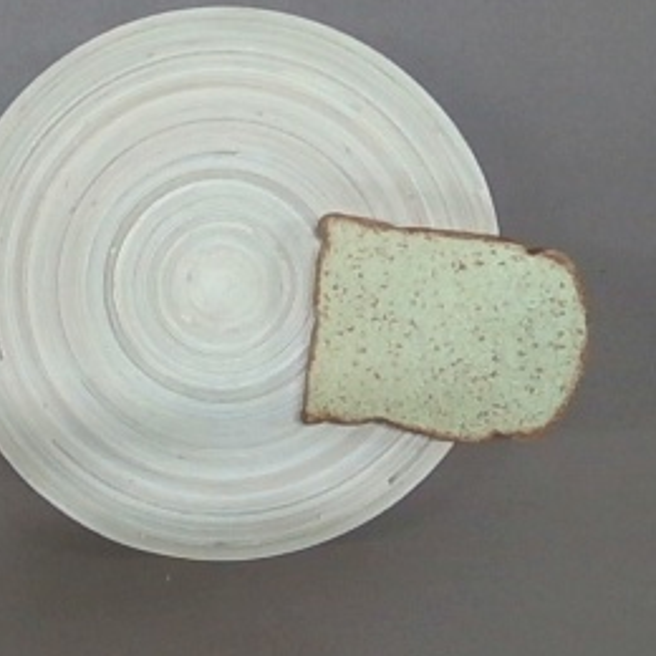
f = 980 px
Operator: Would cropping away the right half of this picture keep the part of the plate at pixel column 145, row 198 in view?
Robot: yes
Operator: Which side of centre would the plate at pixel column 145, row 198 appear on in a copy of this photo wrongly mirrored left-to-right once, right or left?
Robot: right
